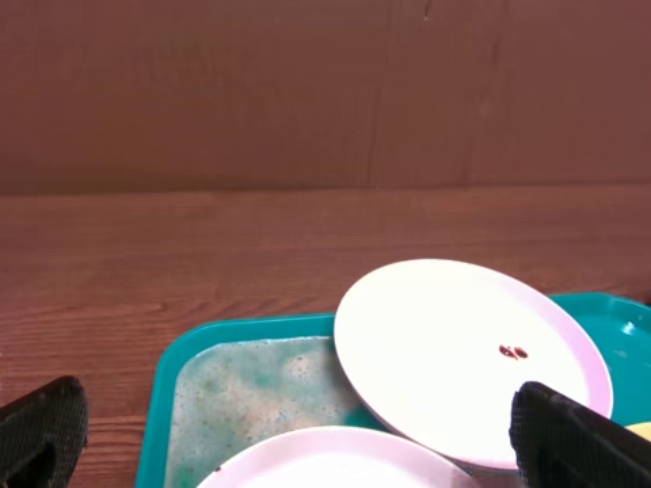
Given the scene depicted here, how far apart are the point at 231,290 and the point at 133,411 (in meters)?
0.145

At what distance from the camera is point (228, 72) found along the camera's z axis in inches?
20.97

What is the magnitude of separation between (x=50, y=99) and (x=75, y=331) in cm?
33.5

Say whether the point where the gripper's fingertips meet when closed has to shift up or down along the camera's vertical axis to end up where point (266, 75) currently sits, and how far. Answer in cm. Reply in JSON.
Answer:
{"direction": "up", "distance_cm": 24.2}

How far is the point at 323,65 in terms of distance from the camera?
1.777 ft

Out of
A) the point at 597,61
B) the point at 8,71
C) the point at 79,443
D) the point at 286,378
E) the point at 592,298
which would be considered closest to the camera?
the point at 79,443

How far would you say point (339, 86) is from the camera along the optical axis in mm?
557

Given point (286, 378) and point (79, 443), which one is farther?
point (286, 378)

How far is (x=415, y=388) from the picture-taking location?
311 mm

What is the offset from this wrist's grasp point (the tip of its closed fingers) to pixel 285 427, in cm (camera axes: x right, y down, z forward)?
(-2.0, 8.3, 18.2)

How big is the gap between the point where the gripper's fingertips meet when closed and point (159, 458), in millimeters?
197

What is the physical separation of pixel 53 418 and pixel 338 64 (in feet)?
1.746

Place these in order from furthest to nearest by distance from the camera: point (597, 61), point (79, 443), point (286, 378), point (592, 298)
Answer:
point (597, 61) > point (592, 298) > point (286, 378) > point (79, 443)

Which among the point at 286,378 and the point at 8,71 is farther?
the point at 8,71

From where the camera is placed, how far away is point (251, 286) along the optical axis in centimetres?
41.8

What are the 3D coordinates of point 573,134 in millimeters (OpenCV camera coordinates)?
(349, -154, 638)

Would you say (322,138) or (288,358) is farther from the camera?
(322,138)

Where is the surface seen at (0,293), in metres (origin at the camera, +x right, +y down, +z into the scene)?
(-0.301, 0.046, 0.388)

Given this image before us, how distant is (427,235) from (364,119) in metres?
0.179

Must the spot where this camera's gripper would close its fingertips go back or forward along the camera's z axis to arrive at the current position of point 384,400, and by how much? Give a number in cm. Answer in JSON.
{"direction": "forward", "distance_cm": 18.9}

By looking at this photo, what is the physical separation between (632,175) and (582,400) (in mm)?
542

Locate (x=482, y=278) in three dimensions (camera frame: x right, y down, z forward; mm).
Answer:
(132, 29, 379)

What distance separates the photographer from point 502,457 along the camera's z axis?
0.262 meters

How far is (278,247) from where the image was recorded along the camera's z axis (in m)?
0.483

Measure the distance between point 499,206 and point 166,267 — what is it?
432 mm

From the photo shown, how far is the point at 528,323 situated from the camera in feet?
1.159

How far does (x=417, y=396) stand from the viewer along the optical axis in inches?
12.01
